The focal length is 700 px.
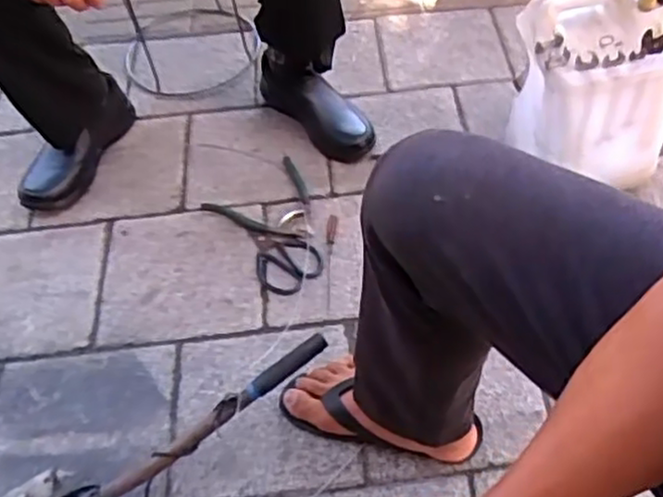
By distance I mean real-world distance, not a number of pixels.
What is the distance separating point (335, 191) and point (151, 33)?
0.596m

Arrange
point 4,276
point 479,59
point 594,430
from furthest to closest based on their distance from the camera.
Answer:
point 479,59
point 4,276
point 594,430

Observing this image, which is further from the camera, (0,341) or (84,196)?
(84,196)

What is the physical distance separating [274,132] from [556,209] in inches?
34.67

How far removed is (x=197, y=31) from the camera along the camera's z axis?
4.940ft

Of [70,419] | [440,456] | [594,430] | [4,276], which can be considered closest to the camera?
[594,430]

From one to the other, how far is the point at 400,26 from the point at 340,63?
17.1 centimetres

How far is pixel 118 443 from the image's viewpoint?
966 millimetres

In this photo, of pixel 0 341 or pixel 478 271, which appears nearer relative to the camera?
pixel 478 271

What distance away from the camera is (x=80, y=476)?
0.944 meters

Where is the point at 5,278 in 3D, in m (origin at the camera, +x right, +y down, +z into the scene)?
(-0.501, 0.046, 1.144)

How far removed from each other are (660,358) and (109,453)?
78.1cm

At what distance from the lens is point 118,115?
130.9 cm

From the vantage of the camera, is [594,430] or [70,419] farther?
[70,419]

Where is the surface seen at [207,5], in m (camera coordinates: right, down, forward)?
(-0.272, -0.542, 1.604)

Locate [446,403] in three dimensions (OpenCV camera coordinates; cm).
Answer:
(11.9, 16.0, 71.9)

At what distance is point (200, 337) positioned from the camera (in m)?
1.055

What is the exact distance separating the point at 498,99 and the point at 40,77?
0.780 meters

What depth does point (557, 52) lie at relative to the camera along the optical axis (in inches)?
36.40

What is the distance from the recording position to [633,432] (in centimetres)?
38.9

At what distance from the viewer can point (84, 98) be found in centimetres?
121.8

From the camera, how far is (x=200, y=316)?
1.072m

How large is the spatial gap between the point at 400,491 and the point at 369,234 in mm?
451
